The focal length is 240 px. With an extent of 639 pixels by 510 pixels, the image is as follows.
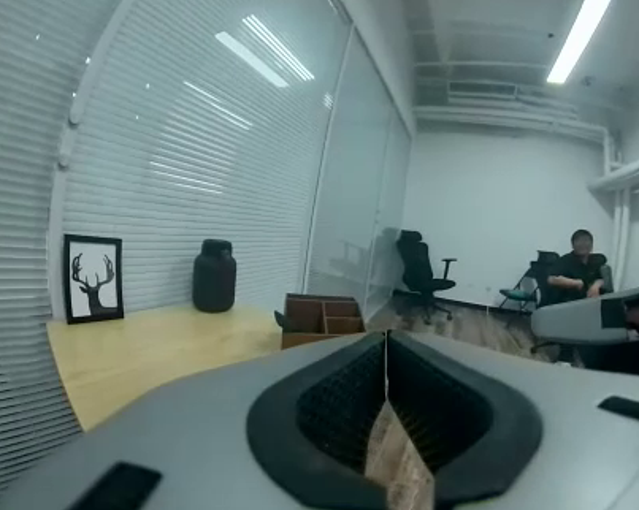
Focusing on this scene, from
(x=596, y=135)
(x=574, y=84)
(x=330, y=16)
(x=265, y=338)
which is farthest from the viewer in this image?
(x=596, y=135)

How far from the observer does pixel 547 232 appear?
223.3 centimetres

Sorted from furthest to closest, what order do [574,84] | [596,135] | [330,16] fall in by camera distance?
[596,135]
[574,84]
[330,16]

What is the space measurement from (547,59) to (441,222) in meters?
2.612

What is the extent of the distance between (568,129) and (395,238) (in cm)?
295.2

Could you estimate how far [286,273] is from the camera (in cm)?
127.3

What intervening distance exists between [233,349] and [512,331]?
2.796 metres

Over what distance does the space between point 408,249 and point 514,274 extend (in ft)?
4.978

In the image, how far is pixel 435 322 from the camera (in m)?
2.442

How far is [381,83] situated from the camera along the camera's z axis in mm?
1774

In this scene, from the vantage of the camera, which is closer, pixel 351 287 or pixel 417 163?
pixel 351 287

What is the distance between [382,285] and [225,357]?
2.415 metres

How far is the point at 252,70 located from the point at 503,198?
127.54 inches

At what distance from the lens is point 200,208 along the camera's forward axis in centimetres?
80.6

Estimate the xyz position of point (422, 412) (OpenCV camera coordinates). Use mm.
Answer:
(37, 66, 85)

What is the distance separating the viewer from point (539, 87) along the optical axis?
5.802 ft

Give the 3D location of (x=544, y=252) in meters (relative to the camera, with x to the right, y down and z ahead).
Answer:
(2.771, 0.096, 2.161)

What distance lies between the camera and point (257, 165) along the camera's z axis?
3.160 ft

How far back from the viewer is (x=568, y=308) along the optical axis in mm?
107

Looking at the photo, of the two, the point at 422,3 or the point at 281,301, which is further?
the point at 422,3

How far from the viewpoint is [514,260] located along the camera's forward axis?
8.160ft

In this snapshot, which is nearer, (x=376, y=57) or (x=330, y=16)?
(x=330, y=16)

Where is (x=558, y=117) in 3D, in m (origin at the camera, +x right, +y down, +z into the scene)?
(3.070, -1.739, 1.755)
